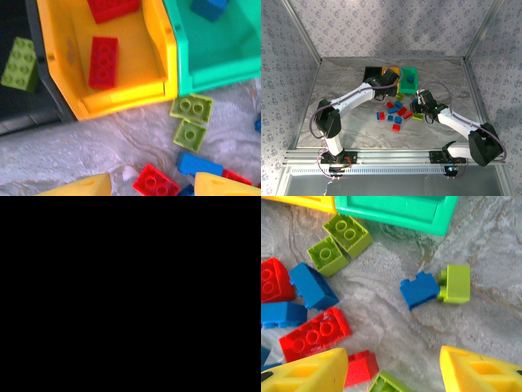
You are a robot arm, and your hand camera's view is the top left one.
### Does the end effector have to travel left to line up with the containers at <123, 97>? (Y/N)
Y

### How far in front of the tool tip does the containers at <123, 97> sit along the gripper's pointing direction, ignoring sideways offset? Use cm.
~12.7cm

